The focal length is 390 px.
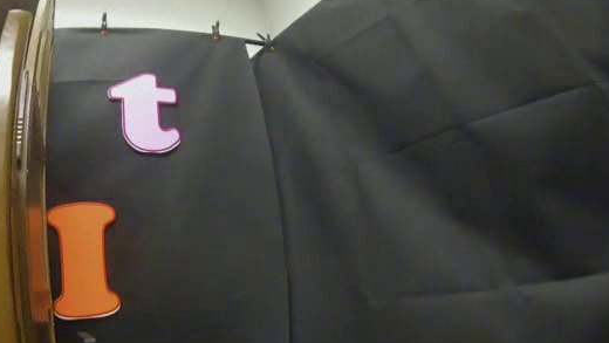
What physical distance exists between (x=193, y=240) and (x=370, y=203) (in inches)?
19.37

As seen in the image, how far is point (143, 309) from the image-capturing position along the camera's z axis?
2.713 ft

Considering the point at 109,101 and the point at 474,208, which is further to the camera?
the point at 109,101

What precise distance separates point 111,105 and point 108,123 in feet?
0.229

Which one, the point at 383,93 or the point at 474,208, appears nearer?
the point at 474,208

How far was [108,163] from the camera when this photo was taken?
2.997 ft

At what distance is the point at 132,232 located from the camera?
34.89 inches

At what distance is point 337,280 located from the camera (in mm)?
967

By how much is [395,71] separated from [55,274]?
1.077 metres

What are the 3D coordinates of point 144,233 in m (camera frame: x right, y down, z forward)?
(-0.419, 0.179, 0.902)

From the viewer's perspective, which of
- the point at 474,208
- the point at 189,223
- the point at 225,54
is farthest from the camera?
the point at 225,54

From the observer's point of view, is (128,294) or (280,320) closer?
(128,294)

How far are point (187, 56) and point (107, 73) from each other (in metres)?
0.298

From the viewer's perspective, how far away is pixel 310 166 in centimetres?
113.5

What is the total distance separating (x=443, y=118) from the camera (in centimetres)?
86.6

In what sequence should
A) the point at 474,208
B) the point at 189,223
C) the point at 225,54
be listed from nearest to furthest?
the point at 474,208
the point at 189,223
the point at 225,54

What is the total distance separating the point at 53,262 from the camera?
0.740 m

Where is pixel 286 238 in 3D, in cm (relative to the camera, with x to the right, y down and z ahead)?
(-5.4, 22.9, 112.4)

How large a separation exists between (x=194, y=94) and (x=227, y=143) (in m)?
0.218

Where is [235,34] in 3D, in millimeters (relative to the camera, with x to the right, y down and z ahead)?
(-222, -644, 1433)

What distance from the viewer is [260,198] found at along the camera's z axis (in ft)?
3.692

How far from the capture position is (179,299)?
2.908 feet

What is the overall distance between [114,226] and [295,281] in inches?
21.47
